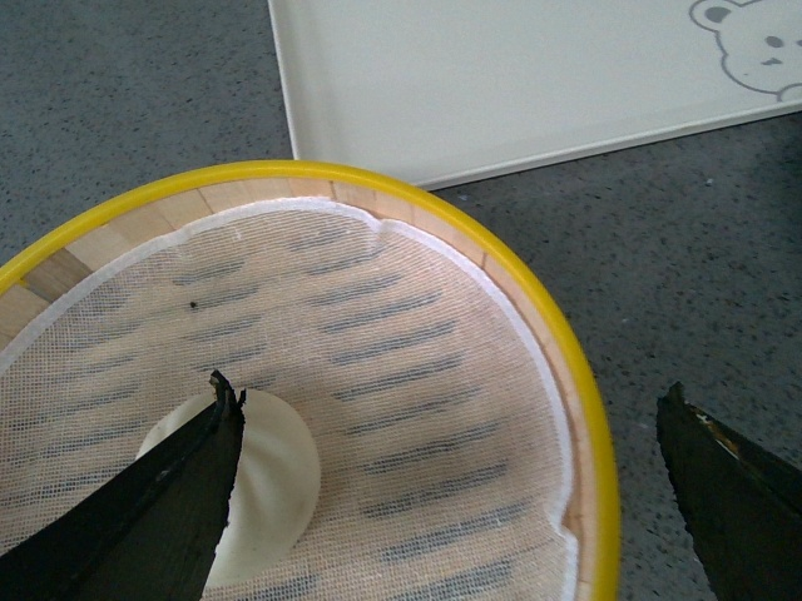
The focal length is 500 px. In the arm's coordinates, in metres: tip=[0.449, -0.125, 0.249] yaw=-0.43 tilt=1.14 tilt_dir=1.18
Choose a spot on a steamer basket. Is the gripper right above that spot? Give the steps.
Steamer basket: at (338, 291)
Going straight down, the gripper lands at: (442, 504)
Offset right in the image ≈ -0.038 m
Offset up in the image ≈ 0.084 m
Image right, in the arm's axes = (cos(yaw), sin(yaw)) = (cos(-0.43), sin(-0.43)) = (0.909, -0.417)
Image up, in the arm's axes = (-sin(yaw), cos(yaw)) = (0.417, 0.909)
Move = offset right × image right + offset up × image up = -0.038 × (0.909, -0.417) + 0.084 × (0.417, 0.909) = (0.000, 0.092) m
Target = tip + move = (0.449, -0.125) + (0.000, 0.092) = (0.449, -0.033) m
Length of the move = √(0.000² + 0.092²) = 0.092 m
Lined up (within 0.02 m)? 0.092 ≥ 0.02, so no
